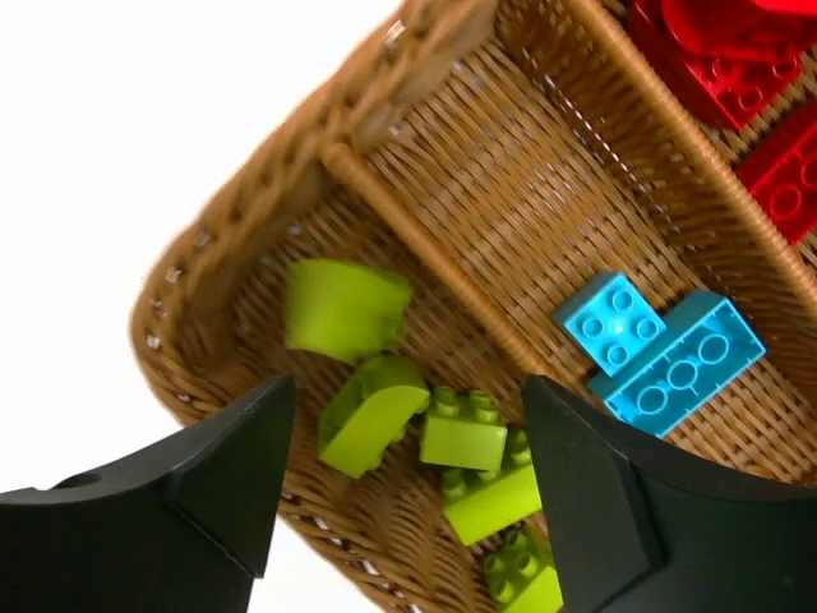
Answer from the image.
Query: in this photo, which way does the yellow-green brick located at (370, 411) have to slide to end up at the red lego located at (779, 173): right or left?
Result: Right.
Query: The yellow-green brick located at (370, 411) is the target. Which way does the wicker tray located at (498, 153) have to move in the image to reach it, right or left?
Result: Left.
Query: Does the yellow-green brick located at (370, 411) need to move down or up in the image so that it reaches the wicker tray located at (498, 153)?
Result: Up.
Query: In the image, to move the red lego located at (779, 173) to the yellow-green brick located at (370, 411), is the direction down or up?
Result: Down.
